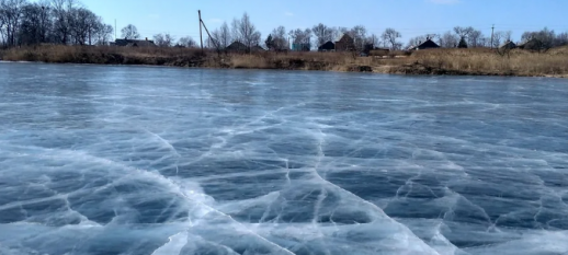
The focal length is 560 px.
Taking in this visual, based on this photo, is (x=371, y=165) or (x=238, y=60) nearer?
(x=371, y=165)

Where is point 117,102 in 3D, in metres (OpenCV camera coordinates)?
(-3.76, -0.57, 12.53)

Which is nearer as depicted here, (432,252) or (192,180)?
(432,252)

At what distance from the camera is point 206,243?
388 cm

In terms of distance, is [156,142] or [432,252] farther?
[156,142]

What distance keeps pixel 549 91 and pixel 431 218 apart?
16.6 m

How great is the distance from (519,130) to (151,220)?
7.18 metres

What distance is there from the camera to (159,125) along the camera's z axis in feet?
29.7

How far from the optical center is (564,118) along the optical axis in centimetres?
1117

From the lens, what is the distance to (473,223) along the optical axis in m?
4.50

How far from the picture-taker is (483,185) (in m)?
5.66

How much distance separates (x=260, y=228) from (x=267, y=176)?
158 cm

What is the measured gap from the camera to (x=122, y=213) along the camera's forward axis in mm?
4460

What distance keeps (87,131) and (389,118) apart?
547 centimetres

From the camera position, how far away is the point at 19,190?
5061 mm

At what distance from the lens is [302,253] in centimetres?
375

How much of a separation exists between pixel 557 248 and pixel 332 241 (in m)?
1.59

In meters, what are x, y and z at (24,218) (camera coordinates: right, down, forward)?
(-2.02, 0.71, 4.32)

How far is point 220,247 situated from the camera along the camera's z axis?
12.5 feet

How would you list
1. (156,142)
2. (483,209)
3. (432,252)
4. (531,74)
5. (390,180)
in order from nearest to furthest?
(432,252)
(483,209)
(390,180)
(156,142)
(531,74)

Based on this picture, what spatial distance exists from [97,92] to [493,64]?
78.5 feet

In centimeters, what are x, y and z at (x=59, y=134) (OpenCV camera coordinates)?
(-324, 9, 799)

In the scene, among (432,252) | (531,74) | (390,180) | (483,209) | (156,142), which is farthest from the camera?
(531,74)
